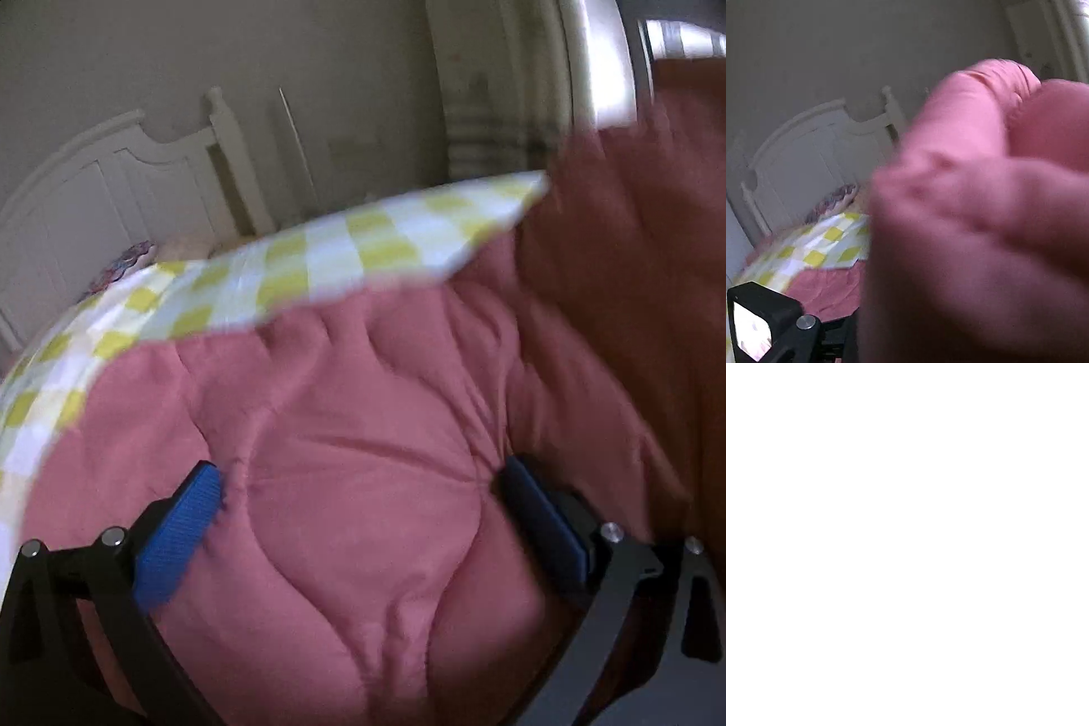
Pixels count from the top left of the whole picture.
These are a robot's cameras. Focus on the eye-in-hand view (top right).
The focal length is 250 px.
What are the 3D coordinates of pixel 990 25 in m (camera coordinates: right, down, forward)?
(0.367, -0.784, 1.047)

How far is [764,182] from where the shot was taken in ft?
5.933

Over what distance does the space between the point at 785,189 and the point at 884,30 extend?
1.263 metres

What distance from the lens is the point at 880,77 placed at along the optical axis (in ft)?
4.287

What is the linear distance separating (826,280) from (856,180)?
112.3 cm

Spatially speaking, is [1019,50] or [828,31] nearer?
[1019,50]

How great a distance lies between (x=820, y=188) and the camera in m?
1.647

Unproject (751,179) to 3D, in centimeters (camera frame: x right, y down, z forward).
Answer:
(-132.1, -3.6, 185.3)

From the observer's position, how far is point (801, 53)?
1.378 metres

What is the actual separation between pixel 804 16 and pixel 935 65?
94.4cm

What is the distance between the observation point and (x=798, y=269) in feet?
1.894

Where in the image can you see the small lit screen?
[752, 330]

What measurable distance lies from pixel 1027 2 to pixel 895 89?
31.12 inches

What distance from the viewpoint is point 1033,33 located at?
786 millimetres

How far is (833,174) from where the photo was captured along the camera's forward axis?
5.194ft

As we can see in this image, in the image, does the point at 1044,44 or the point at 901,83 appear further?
the point at 901,83

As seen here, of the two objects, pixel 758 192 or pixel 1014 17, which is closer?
pixel 1014 17

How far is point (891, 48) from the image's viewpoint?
4.051 ft
